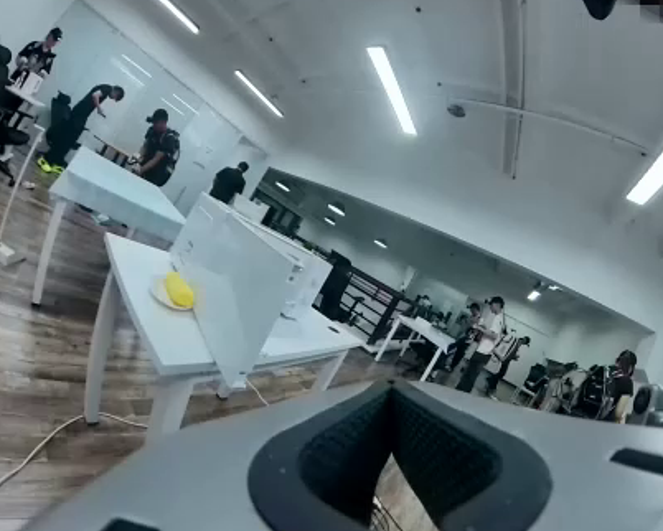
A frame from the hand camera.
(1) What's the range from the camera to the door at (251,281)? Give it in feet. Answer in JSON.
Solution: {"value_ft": 1.5}
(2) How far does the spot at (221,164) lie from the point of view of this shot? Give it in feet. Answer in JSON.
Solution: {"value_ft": 17.4}
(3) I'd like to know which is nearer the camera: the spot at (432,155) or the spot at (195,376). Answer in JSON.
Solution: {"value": "spot at (195,376)"}
